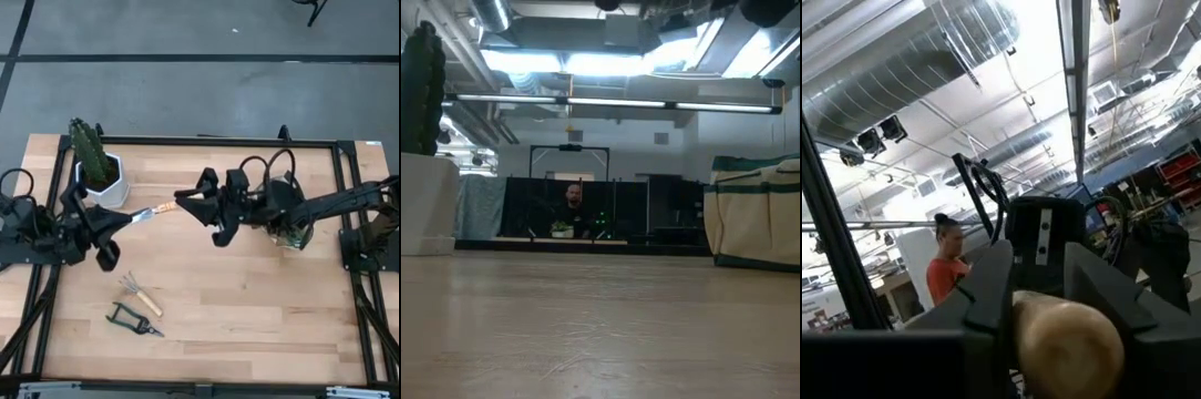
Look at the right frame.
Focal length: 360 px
For the spot at <881, 181> versus the rounded wooden butt seen at <1065, 338>, closer to the camera is the rounded wooden butt seen at <1065, 338>.
How much farther the spot at <899, 253> is than the spot at <1145, 234> from the camera: 14 ft.
The spot at <1027, 42> sits 9 ft from the camera.
The estimated depth of the spot at <821, 64> from the camera is 6 ft.
The scene depth at the spot at <1014, 119> is 14 ft.
The estimated depth of the spot at <1125, 49> from the camera is 12 ft.
A straight line from the rounded wooden butt seen at <1065, 338> to the spot at <1014, 119> would be 14 ft long.
